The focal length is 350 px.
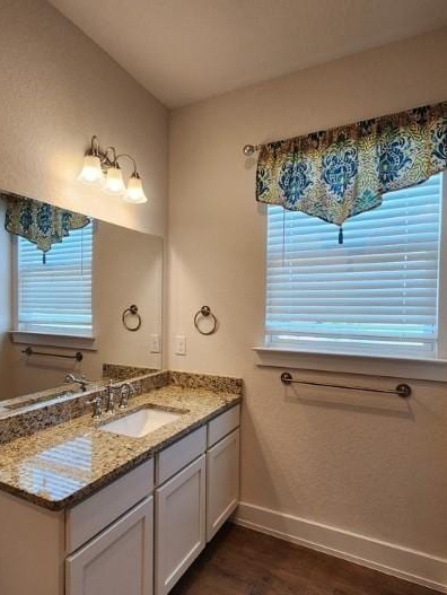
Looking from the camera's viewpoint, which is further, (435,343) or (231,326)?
(231,326)

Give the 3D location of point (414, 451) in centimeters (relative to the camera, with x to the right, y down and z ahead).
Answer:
(94, 76, 177)

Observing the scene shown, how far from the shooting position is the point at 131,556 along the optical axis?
1.22m

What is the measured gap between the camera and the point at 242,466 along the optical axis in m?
2.14

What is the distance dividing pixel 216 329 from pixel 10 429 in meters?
1.25

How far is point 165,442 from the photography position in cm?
138

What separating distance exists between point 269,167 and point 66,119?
110cm

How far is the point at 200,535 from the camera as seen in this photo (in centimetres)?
170

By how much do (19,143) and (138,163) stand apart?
2.60 ft

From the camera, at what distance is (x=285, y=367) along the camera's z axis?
2.02 m

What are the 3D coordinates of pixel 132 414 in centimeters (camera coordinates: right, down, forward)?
(-49, 63, 180)

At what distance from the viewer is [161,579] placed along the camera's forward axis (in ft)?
4.56

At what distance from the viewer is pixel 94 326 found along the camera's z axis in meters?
1.86

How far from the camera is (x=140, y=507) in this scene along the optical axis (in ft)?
4.15

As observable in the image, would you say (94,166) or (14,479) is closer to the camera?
(14,479)

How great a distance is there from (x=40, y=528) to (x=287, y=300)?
5.15 ft

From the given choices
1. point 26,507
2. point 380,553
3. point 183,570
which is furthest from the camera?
point 380,553

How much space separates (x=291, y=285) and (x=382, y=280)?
47 centimetres

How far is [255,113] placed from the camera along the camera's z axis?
2.13 meters

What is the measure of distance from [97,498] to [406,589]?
64.3 inches

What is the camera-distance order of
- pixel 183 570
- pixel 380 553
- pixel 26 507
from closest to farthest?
pixel 26 507, pixel 183 570, pixel 380 553

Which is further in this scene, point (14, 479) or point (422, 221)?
point (422, 221)

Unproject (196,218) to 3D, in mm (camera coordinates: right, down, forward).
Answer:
(-184, -512, 2277)
